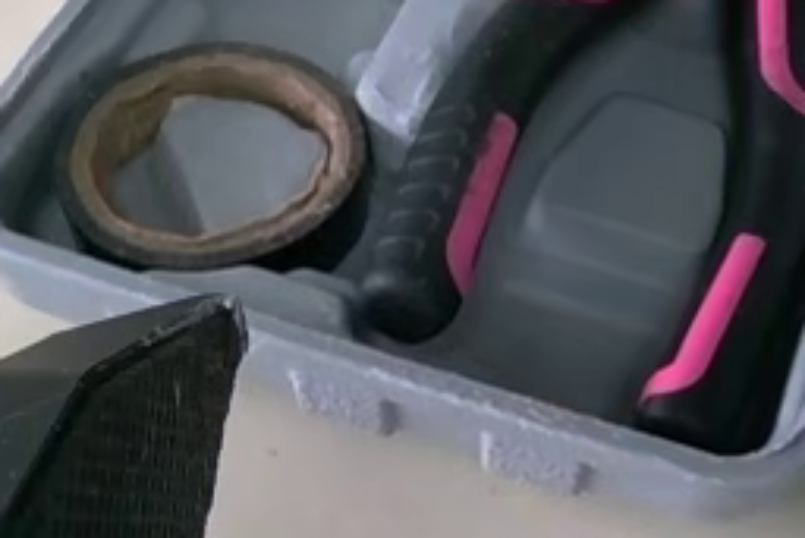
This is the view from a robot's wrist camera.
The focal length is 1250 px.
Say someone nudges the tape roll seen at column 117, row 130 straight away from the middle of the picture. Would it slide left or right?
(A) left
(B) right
(A)
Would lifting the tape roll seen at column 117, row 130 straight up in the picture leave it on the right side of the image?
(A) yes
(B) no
(B)
